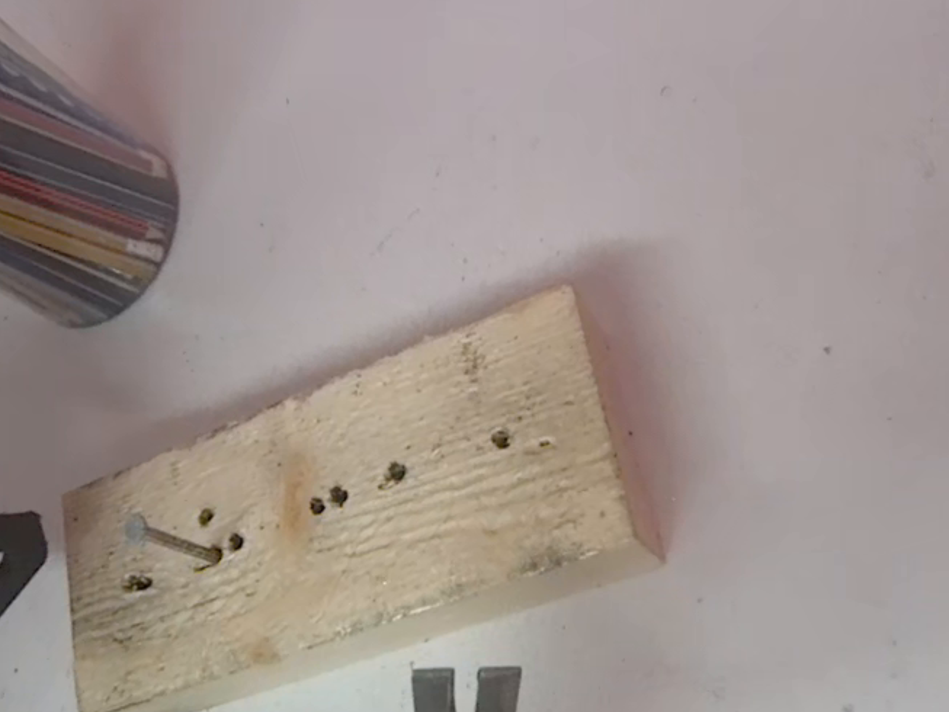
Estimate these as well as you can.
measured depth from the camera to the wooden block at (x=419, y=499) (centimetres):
30.5
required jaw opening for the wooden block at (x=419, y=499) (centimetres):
8.4
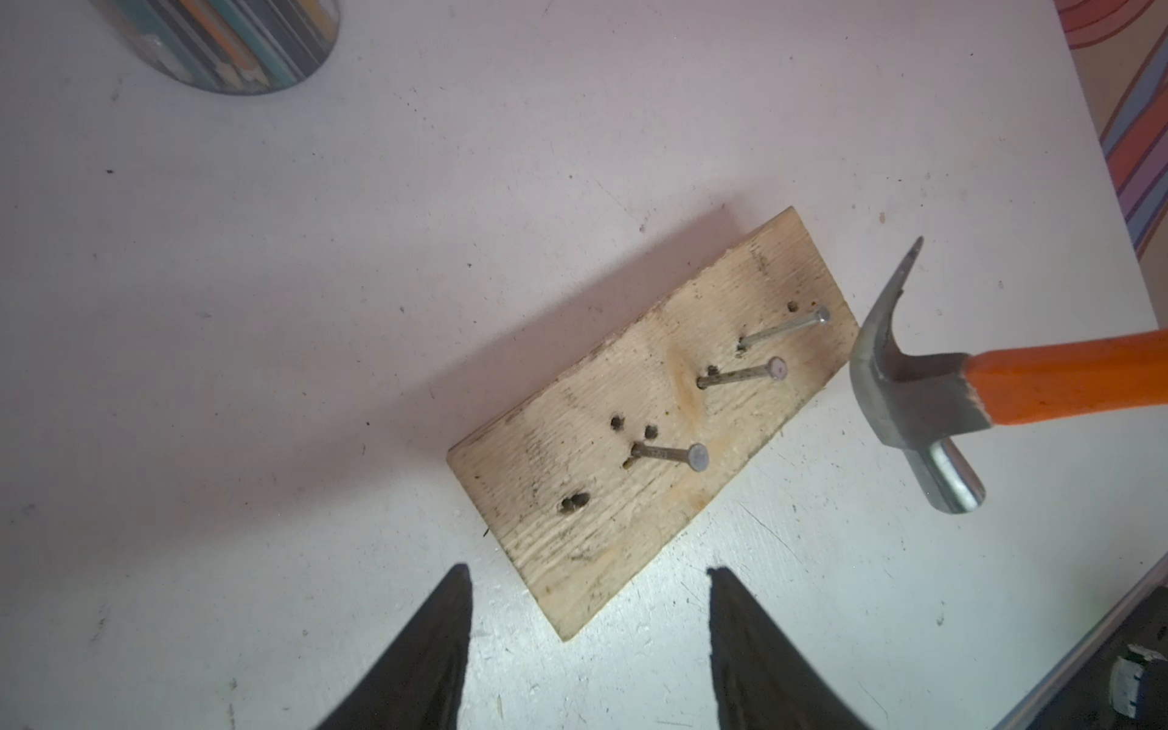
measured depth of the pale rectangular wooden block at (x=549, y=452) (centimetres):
15.7
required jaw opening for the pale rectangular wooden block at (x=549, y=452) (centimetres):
7.9
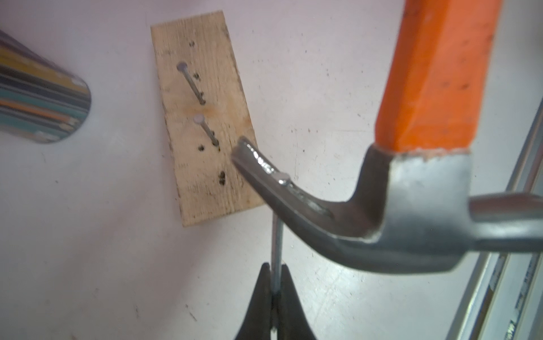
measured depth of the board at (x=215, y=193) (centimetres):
16.8
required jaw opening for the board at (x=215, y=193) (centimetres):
7.8
